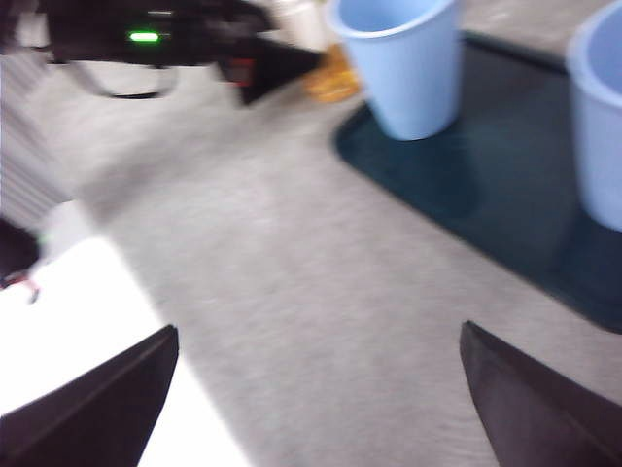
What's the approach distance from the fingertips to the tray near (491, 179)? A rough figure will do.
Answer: 8 inches
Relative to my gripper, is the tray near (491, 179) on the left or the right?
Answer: Right
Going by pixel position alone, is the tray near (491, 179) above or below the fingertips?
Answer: Above
